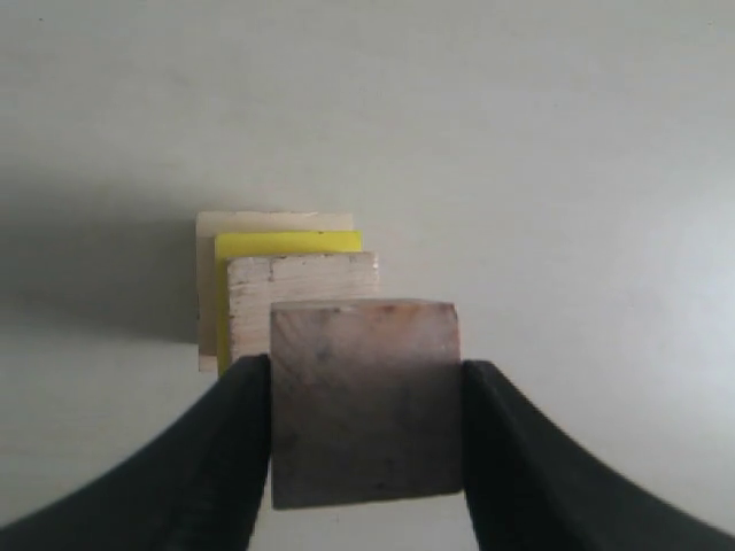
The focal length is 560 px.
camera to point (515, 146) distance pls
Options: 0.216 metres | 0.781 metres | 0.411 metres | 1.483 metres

0.411 metres

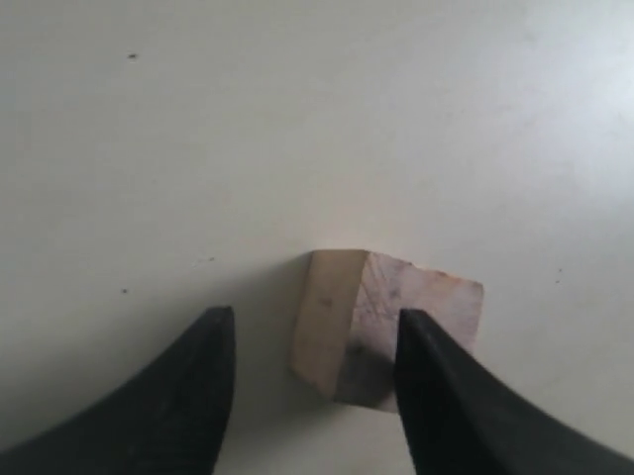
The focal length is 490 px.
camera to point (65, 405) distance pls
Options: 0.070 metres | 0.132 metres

0.132 metres

